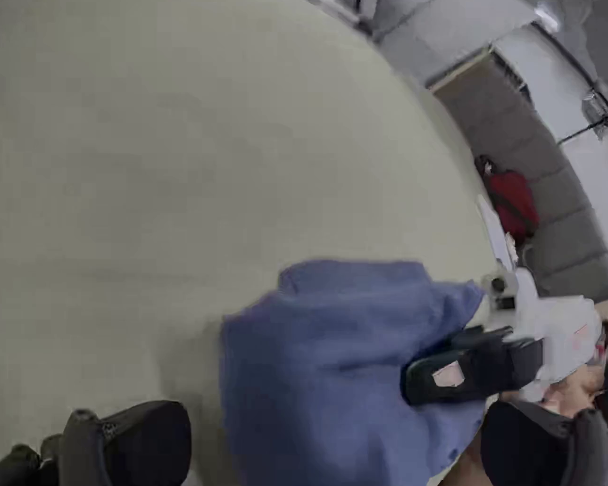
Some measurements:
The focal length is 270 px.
which is nearer, the surface at (292,40) or the surface at (230,312)
Answer: the surface at (230,312)
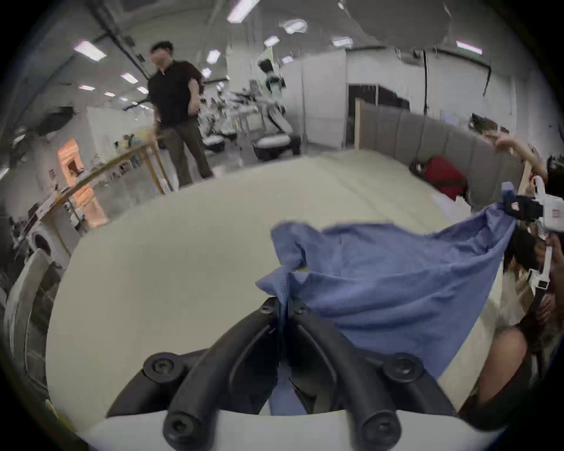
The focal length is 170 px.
which is nearer, the surface at (202,337) or the surface at (213,314)
Answer: the surface at (202,337)
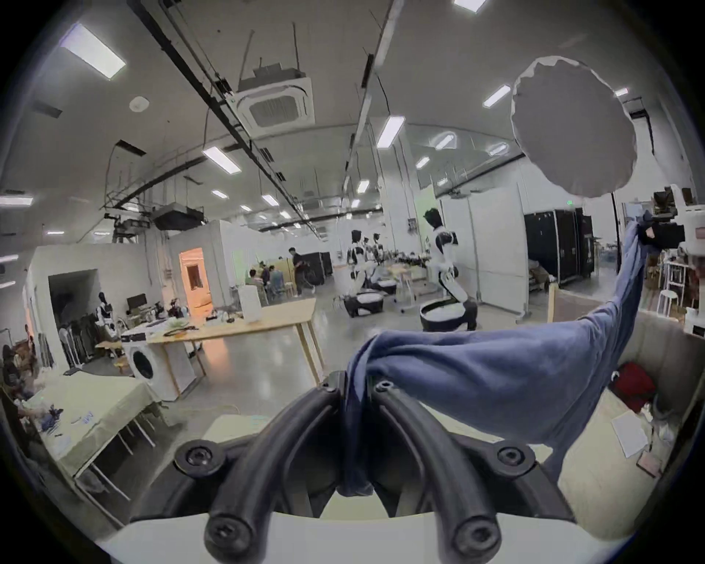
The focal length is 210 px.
which is nearer, the surface at (208,150) or the surface at (385,101)
Answer: the surface at (208,150)
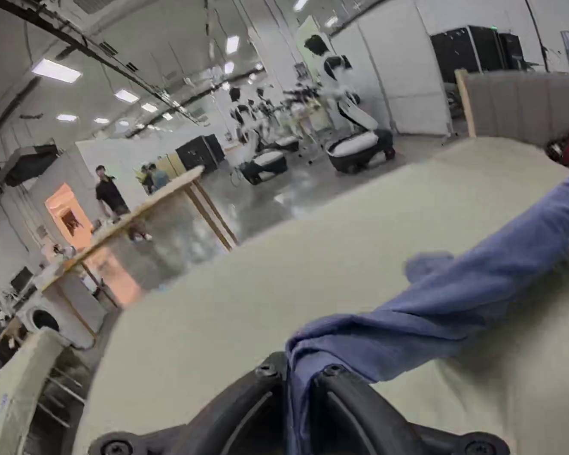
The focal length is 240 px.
which is nearer, the surface at (274,204) or the surface at (332,63)
Answer: the surface at (332,63)
